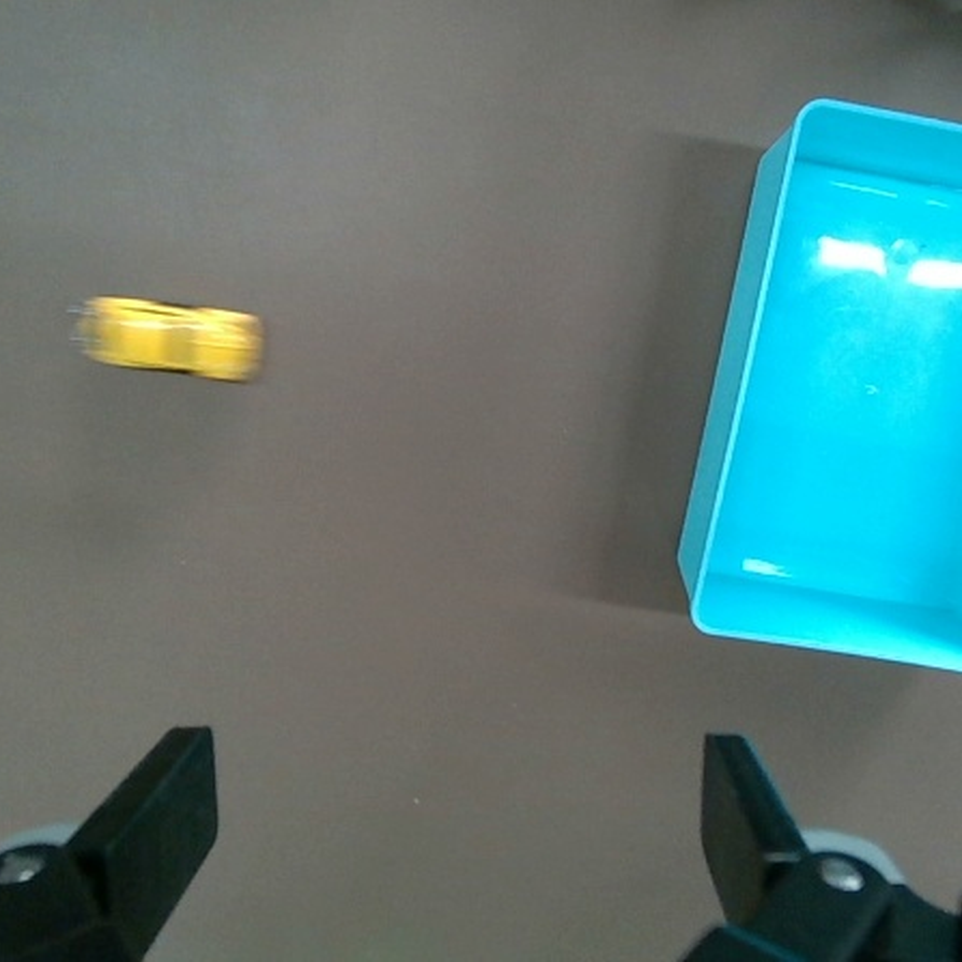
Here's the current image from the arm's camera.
(1) What lateral and vertical jog brings the TCP onto the line toward the yellow beetle car seen at x=121, y=332 (mm)?
Solution: left 235, up 91
(2) What forward distance along the tool axis separates the fingertips from the yellow beetle car seen at x=121, y=332 (mm)? Just the number.
Solution: 368
